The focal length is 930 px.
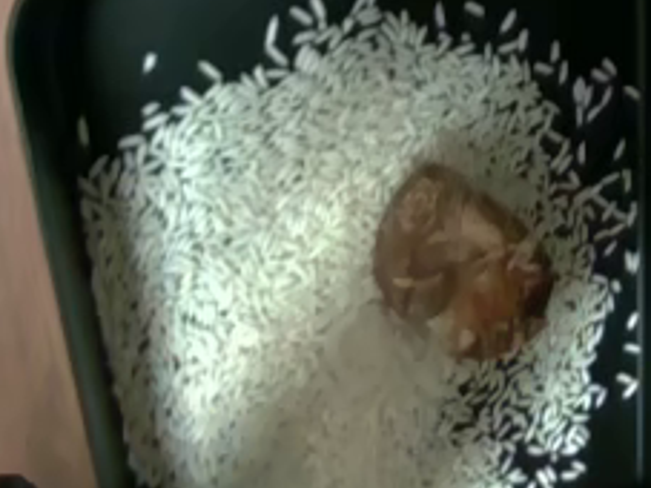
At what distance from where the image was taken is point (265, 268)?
255 millimetres

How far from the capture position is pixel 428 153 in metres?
0.261

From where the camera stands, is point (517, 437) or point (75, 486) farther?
point (517, 437)

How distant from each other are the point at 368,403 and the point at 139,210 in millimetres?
89

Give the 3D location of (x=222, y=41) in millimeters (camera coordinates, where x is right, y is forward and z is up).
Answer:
(-24, 233, 50)

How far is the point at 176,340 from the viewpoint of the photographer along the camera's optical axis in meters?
0.253

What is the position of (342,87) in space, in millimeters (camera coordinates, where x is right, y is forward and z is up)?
(5, 247, 41)

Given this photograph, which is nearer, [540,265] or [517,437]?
[540,265]

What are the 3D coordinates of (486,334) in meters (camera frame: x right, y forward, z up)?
(0.046, 0.261, -0.025)

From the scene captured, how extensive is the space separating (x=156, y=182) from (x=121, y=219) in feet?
0.040

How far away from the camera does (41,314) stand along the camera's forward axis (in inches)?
9.56

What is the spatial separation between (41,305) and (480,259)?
4.31 inches

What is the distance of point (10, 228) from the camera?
23.4cm

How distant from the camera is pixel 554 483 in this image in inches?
12.39

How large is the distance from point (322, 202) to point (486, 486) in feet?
0.380

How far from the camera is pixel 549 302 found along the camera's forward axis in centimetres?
29.1

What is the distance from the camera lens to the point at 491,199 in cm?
25.5

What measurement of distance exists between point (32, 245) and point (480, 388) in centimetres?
13.7

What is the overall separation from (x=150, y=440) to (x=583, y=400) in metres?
0.140

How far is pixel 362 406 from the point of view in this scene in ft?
0.913
